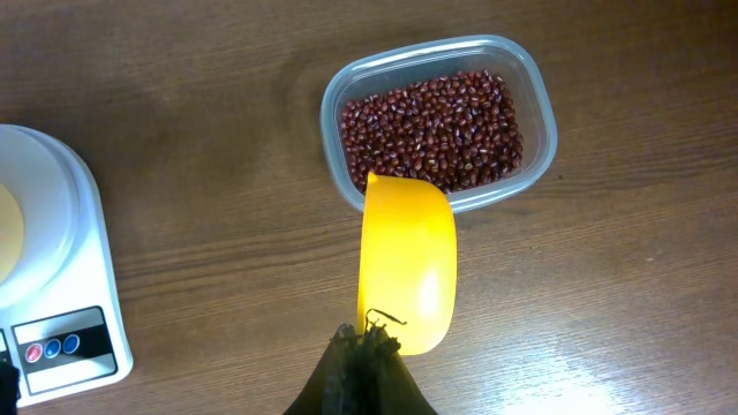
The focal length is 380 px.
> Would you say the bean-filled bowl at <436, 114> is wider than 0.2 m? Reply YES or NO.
NO
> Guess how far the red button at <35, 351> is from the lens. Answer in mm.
Roughly 285 mm from the viewpoint.
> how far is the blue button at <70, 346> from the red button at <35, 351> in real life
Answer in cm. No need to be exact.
Estimated: 3 cm.
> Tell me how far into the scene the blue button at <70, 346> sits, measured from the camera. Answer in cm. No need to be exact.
It's 29 cm away.
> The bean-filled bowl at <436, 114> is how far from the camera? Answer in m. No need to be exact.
Depth: 0.29 m.
